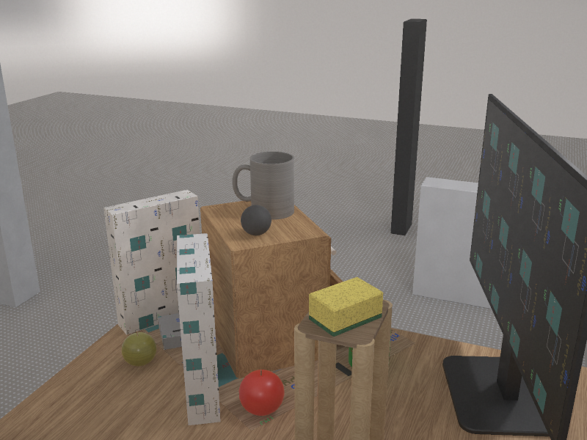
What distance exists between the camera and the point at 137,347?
1238mm

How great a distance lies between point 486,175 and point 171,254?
670 mm

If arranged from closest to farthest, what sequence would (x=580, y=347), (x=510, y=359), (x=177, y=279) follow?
1. (x=580, y=347)
2. (x=177, y=279)
3. (x=510, y=359)

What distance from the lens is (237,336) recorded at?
119.5 centimetres

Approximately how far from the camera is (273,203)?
1250 millimetres

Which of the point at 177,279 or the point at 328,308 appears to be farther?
the point at 177,279

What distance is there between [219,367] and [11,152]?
1730 millimetres

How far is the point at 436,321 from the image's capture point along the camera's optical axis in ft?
8.561

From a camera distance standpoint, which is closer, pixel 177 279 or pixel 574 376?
pixel 574 376

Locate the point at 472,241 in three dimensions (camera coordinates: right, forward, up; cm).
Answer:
(38.4, 137.6, -4.6)

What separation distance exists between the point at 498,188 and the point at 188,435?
70.2 centimetres

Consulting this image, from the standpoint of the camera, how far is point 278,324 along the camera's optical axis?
121.9 centimetres

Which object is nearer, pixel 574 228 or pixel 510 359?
pixel 574 228

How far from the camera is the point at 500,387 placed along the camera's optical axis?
1.177 metres

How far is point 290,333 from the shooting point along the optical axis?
4.059 ft

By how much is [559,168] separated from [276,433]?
24.53 inches

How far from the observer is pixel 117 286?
1345mm

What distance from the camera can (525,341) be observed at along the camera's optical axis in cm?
100.5

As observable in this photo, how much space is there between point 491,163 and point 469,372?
0.404m

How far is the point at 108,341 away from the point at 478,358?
2.495 feet

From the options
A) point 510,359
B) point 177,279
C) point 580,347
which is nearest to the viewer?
point 580,347

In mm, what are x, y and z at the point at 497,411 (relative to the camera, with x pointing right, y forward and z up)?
(359, 1128, -336)

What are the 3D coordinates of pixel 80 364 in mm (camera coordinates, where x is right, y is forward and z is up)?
(-424, 1277, -287)
